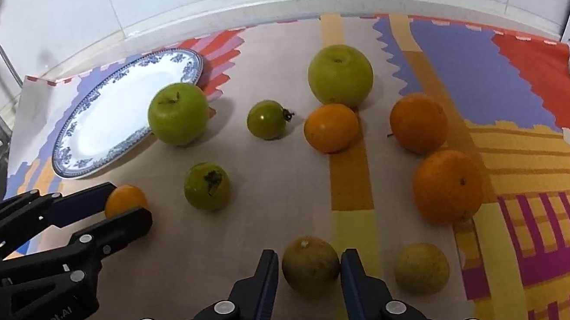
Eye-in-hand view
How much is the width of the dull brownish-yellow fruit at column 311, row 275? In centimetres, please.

2.6cm

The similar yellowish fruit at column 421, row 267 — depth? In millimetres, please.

111mm

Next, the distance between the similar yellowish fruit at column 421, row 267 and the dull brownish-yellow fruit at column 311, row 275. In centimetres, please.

5.0cm

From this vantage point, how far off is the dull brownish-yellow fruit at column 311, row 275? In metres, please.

0.109m

